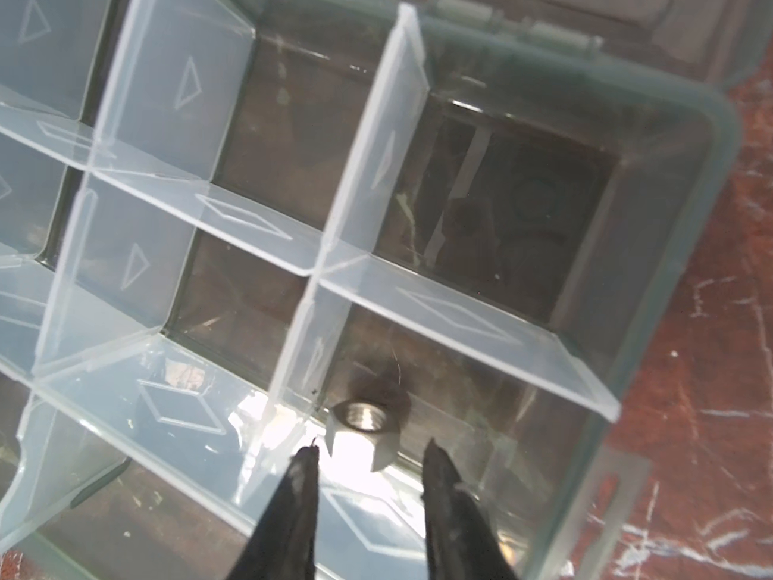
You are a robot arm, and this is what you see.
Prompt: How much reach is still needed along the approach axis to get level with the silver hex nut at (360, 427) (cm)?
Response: 3.6 centimetres.

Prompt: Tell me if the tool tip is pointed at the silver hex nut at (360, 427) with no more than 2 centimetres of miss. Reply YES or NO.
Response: NO.

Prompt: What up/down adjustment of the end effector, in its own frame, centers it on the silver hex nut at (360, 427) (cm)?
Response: Down 3.2 centimetres.

